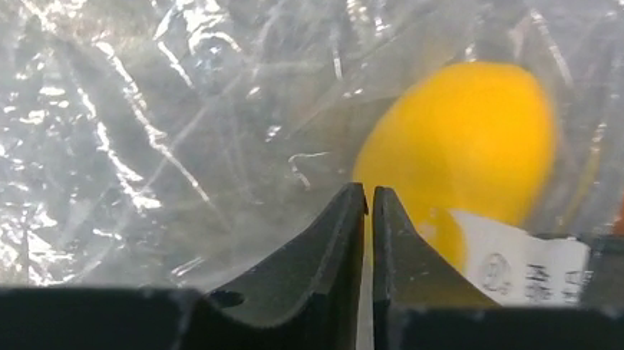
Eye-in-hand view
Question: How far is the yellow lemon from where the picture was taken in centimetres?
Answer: roughly 19.3 cm

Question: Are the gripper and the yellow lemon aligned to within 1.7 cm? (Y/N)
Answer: N

